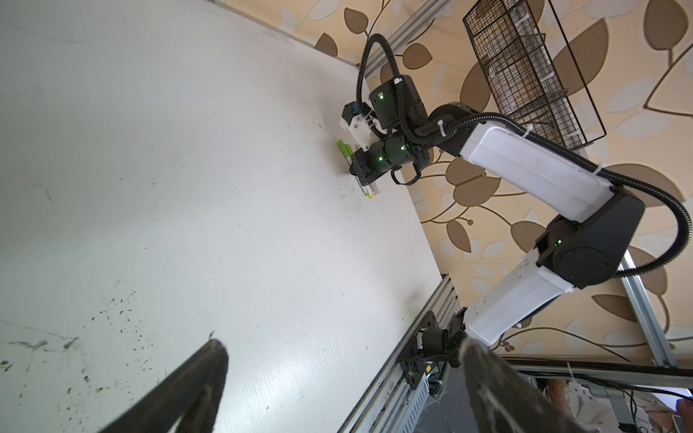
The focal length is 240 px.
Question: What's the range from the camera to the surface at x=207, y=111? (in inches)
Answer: 14.4 inches.

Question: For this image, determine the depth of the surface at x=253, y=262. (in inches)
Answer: The camera is 13.6 inches from the surface at x=253, y=262.

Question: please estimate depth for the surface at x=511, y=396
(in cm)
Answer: About 6.7 centimetres from the camera.

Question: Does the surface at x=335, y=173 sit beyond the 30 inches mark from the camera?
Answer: Nope.

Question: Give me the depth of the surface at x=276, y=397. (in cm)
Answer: Estimated at 31.5 centimetres.

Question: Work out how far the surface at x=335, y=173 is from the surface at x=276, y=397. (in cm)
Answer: They're about 39.2 centimetres apart.

